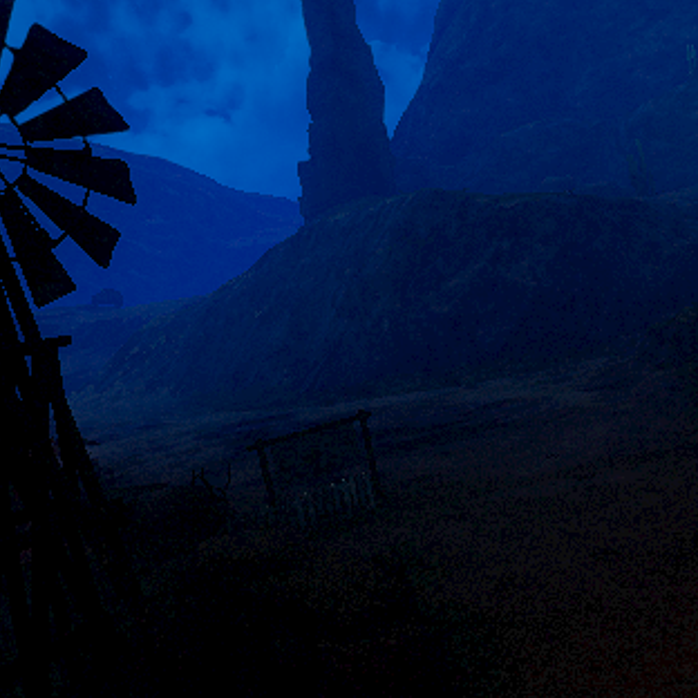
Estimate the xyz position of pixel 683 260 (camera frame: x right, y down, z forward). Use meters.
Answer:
(19.93, -5.26, 42.62)

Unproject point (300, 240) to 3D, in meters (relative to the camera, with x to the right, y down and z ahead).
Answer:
(-4.44, -10.31, 67.92)

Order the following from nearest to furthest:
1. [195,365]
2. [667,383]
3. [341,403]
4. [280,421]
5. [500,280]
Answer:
[667,383] < [280,421] < [341,403] < [500,280] < [195,365]

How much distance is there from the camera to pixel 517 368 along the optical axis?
38.8 m

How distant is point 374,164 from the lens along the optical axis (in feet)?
260

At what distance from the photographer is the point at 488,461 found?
66.7ft

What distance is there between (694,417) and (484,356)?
21.4 metres

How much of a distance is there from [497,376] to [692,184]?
3934 centimetres

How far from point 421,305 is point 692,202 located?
70.6 feet

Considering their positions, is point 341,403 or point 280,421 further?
point 341,403

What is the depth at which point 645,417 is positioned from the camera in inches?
852

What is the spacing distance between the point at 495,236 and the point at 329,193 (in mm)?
36473

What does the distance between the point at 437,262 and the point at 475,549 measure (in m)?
36.0

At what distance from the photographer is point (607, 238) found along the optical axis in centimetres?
4499

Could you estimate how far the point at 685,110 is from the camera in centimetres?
6947

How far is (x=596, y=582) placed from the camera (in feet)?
37.4

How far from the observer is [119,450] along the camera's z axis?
40.2 meters

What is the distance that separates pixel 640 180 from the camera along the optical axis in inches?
2332

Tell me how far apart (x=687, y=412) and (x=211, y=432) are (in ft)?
84.6

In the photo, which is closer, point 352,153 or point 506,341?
point 506,341

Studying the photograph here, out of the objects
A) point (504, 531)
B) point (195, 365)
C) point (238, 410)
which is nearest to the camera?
point (504, 531)

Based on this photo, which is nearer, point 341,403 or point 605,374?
point 605,374

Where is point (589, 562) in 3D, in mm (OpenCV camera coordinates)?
(4119, 3636, 12192)
